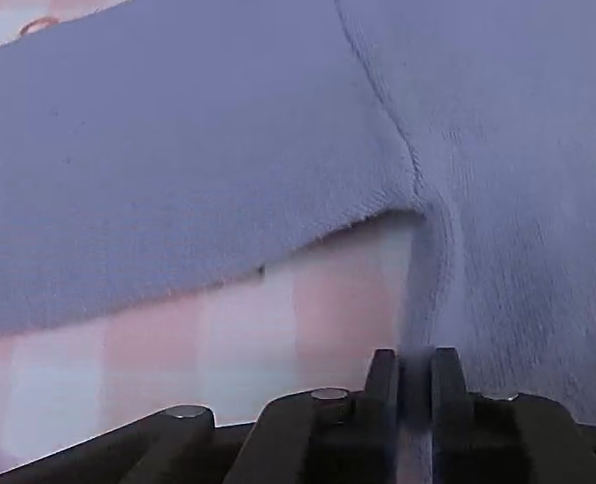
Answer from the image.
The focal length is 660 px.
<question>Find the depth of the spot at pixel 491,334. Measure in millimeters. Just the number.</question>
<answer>166</answer>
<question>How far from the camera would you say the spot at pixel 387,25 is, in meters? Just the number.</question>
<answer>0.239</answer>
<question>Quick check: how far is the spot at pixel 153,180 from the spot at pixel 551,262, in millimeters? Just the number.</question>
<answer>120</answer>
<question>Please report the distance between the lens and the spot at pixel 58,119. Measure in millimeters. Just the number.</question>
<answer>211</answer>
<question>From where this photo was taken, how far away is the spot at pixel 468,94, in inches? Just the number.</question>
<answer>8.7</answer>
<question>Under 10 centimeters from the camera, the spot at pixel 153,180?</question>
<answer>No.</answer>
